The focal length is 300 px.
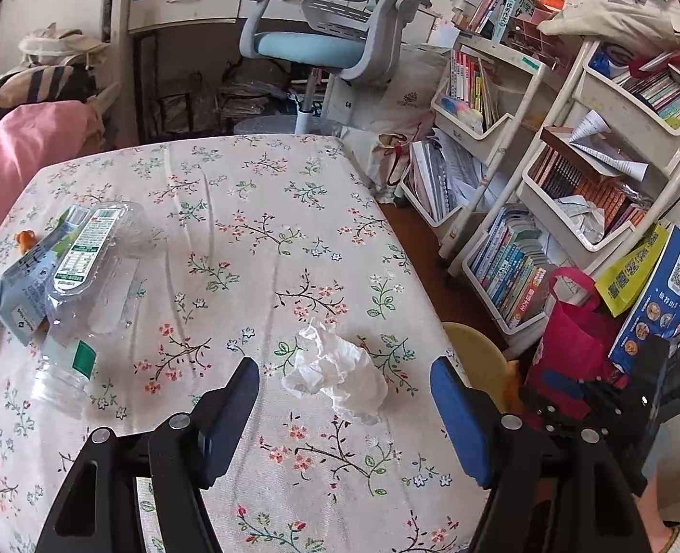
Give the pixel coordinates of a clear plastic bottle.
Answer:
(80,310)

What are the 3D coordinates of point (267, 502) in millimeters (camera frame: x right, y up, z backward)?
(-41, -126, -128)

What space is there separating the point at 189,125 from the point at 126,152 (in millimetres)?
1040

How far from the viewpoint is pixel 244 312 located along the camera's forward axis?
20.8 centimetres

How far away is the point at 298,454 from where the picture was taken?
5.95 inches

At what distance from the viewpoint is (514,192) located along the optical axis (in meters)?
0.629

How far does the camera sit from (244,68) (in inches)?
45.08

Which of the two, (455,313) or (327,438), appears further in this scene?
(455,313)

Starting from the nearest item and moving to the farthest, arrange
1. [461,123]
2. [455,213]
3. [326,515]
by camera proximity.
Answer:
[326,515], [461,123], [455,213]

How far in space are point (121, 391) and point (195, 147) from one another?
315mm

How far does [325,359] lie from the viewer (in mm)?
176

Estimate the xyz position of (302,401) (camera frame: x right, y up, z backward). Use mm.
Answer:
(-24, -78, -174)

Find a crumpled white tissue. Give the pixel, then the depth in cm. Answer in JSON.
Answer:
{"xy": [335, 373], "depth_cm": 17.2}

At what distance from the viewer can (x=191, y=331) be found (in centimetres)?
18.9

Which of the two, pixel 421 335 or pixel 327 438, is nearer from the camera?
pixel 327 438

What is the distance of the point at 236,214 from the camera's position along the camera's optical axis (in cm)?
27.2

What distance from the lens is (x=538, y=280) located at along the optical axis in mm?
635

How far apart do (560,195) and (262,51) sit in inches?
32.03

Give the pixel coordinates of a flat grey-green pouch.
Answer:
(22, 281)

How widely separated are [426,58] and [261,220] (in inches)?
31.96
